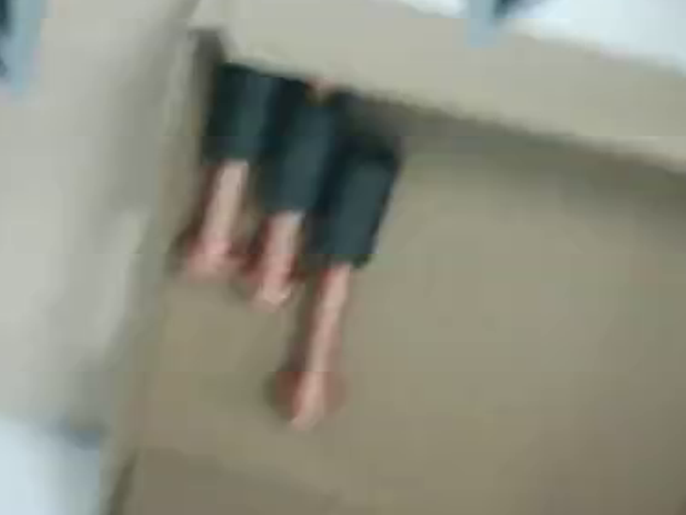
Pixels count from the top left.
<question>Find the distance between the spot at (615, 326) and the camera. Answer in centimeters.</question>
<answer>~34.6 centimeters</answer>
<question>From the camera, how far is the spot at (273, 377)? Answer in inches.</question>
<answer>~14.7 inches</answer>
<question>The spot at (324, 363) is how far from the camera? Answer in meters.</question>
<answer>~0.353 meters</answer>
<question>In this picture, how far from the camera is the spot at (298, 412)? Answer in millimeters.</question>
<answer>~356 millimeters</answer>
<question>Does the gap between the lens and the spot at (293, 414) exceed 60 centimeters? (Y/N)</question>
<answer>N</answer>
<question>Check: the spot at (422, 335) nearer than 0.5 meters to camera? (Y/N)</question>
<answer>Y</answer>
